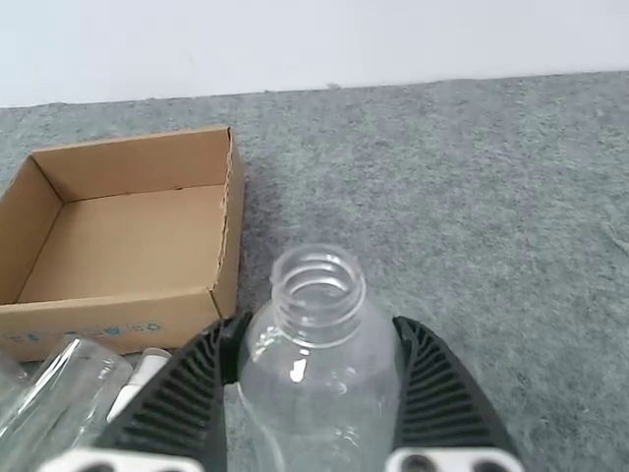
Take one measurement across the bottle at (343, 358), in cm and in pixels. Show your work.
Physical span ≈ 4.3 cm
Endpoints: (239, 358), (401, 358)
Span in the image = 401 − 239 = 162 px
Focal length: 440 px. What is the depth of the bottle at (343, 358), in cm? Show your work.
Distance from the camera = focal length × physical span ÷ span in the image = 440 × 4.3 ÷ 162 = 11.7 cm
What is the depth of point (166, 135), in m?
0.336
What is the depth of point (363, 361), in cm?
11.1
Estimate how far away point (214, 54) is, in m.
0.449
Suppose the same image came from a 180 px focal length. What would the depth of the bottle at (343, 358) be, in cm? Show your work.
Distance from the camera = focal length × physical span ÷ span in the image = 180 × 4.3 ÷ 162 = 4.8 cm
